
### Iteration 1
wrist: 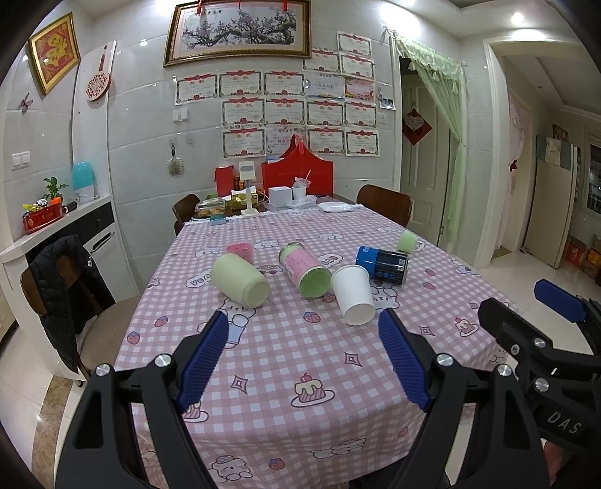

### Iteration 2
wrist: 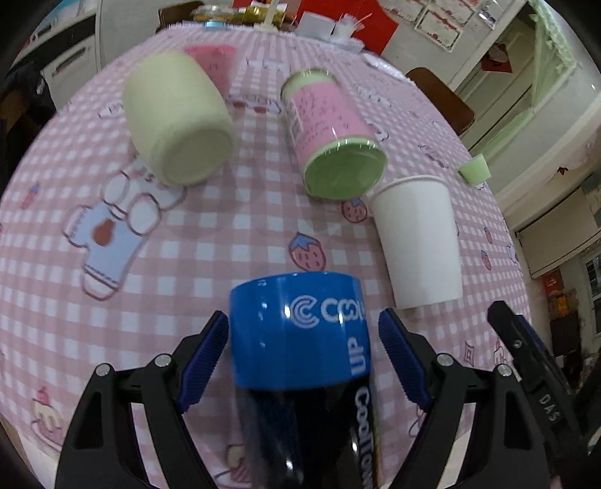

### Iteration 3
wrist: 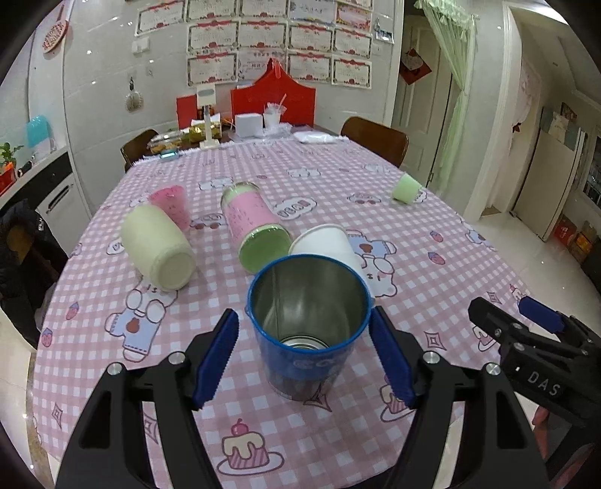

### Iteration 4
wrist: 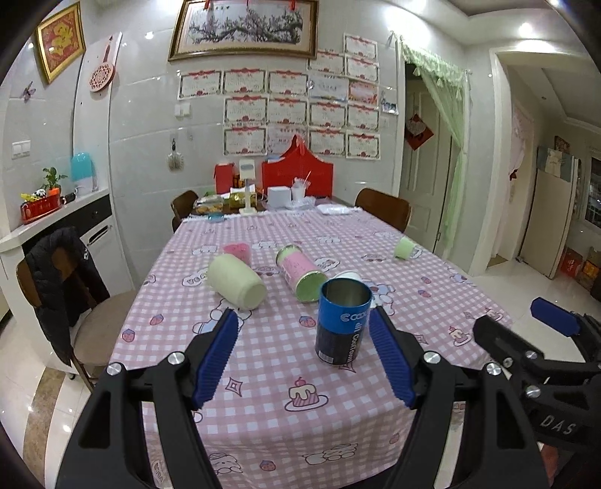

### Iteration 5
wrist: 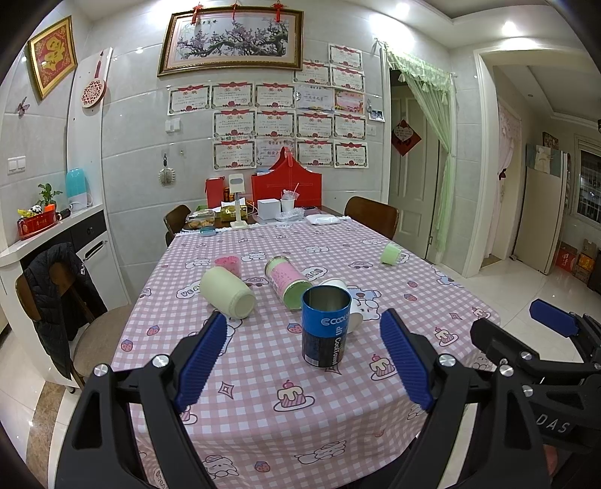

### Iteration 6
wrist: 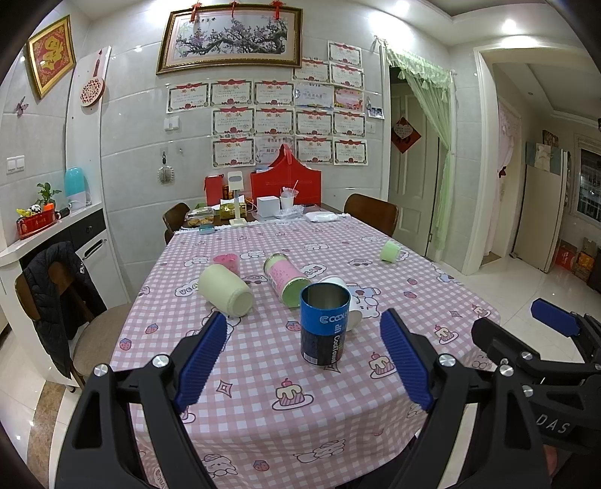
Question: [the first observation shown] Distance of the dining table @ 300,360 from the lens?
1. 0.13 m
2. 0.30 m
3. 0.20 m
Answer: 2

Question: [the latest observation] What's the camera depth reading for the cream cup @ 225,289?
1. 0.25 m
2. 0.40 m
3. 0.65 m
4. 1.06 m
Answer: 2

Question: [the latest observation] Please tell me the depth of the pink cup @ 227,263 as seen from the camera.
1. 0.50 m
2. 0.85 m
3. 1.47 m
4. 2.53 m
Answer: 1

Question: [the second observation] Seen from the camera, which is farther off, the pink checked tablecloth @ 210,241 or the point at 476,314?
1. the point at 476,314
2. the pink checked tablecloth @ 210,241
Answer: 1

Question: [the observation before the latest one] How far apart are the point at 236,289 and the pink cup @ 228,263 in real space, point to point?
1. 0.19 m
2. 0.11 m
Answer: 2

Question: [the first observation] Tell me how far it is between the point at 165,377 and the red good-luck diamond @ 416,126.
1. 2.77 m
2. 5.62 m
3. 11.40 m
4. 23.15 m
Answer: 1

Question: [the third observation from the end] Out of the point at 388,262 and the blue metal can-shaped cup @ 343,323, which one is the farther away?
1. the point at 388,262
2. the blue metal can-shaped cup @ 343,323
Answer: 1

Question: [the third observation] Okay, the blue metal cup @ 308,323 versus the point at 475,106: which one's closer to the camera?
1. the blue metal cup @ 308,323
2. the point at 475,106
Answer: 1

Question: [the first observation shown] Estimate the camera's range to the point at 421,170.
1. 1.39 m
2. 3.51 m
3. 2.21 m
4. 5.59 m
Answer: 3

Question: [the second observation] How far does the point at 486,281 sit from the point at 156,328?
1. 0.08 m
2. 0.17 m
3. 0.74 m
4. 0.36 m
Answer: 4

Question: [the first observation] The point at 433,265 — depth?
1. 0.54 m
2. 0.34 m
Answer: 1

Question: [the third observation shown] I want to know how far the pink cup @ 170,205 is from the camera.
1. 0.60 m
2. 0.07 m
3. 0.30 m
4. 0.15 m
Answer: 3

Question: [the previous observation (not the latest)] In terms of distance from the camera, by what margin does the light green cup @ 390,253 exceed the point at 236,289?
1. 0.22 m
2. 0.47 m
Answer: 1

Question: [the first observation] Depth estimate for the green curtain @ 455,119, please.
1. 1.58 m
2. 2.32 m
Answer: 1

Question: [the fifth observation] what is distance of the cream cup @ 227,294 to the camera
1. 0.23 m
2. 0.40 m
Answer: 2

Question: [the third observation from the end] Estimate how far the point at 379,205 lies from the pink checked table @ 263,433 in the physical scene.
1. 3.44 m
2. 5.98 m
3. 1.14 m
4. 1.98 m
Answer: 3

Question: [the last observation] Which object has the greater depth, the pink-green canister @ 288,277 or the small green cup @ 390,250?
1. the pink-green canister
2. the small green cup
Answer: 2

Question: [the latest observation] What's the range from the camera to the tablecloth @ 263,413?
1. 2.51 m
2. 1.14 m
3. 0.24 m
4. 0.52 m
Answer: 3

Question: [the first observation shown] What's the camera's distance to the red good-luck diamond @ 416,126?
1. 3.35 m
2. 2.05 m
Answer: 2

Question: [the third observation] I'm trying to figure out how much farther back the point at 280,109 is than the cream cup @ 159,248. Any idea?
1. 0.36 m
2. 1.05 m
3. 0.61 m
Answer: 3

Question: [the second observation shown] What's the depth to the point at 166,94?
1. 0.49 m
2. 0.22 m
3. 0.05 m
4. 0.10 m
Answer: 4

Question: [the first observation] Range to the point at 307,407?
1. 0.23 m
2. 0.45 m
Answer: 1

